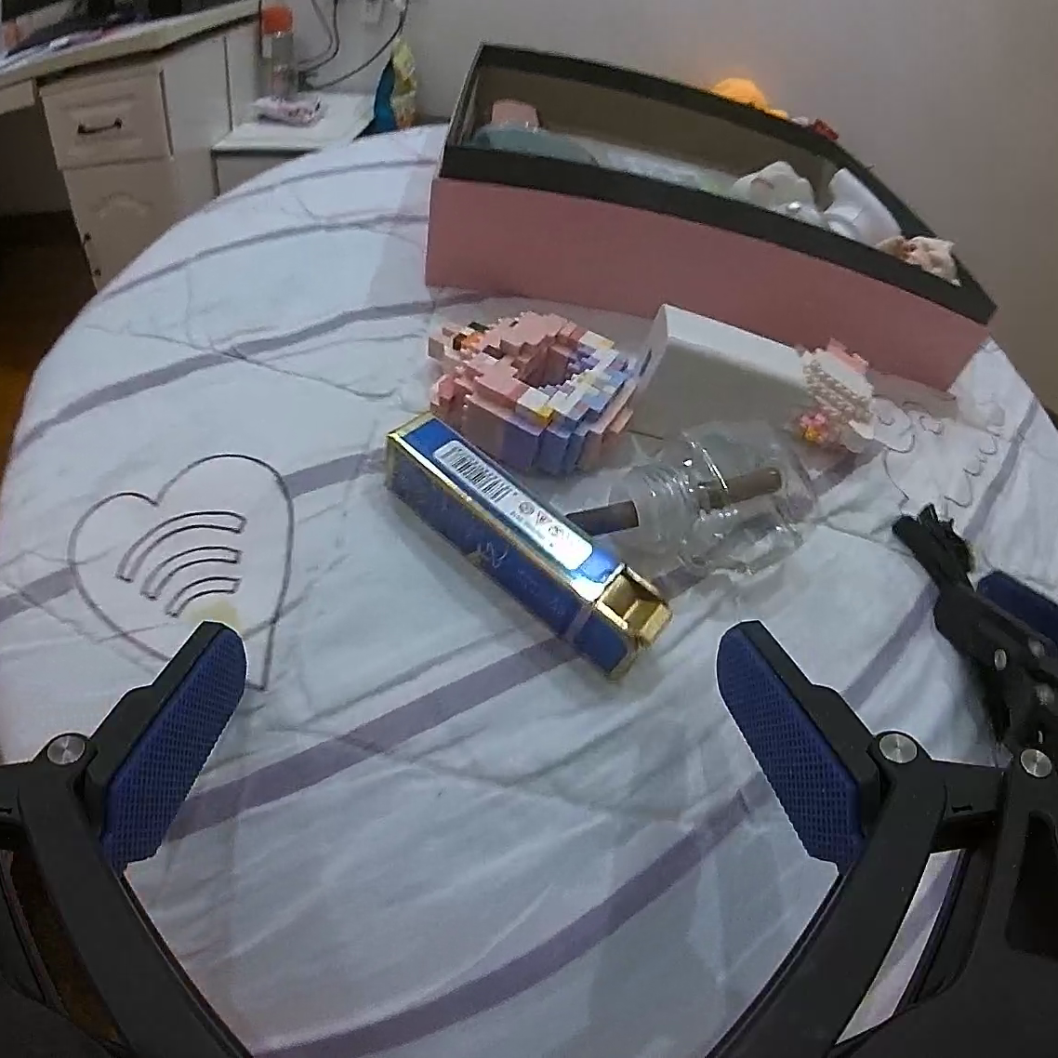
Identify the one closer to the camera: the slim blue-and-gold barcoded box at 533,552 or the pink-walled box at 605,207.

The slim blue-and-gold barcoded box

